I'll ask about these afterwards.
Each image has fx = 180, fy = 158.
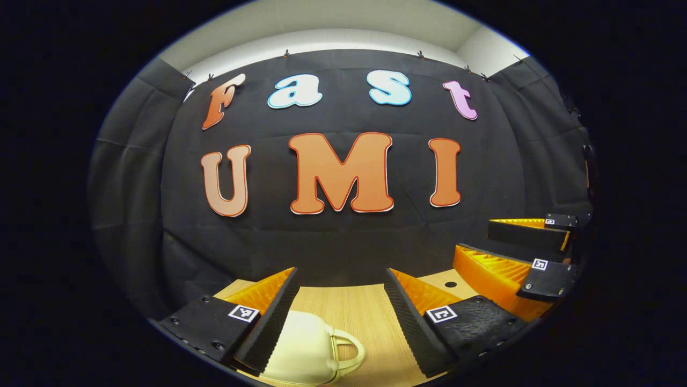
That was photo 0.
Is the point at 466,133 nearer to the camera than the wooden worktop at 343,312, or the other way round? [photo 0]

wooden worktop at 343,312

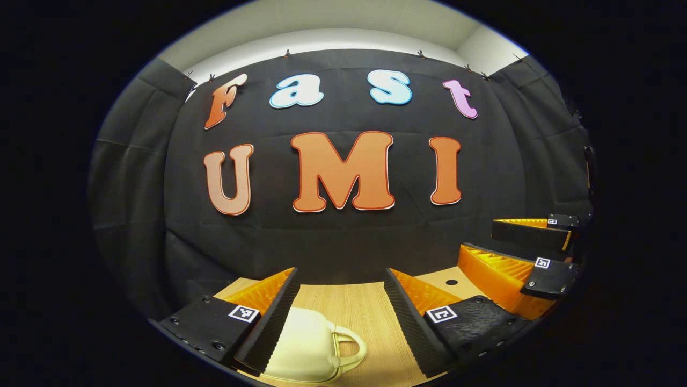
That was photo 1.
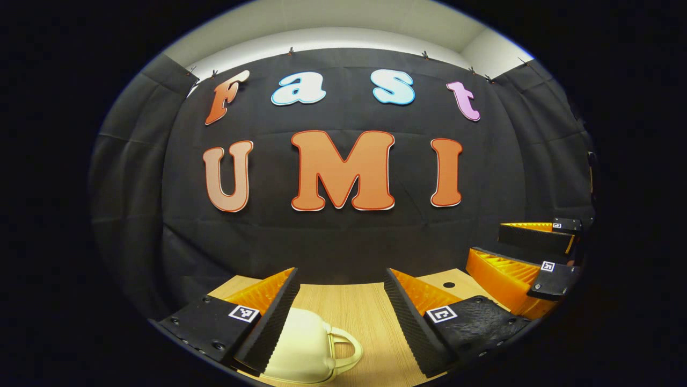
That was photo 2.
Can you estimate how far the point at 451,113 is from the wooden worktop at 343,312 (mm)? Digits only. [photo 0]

1061

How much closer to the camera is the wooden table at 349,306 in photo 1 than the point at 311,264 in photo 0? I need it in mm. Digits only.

122

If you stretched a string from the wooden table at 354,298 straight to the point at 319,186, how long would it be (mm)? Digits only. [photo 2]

530

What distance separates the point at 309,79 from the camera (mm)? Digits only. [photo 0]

581

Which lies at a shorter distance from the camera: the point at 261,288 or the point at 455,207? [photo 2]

point at 261,288

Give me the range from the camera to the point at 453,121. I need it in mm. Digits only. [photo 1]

598

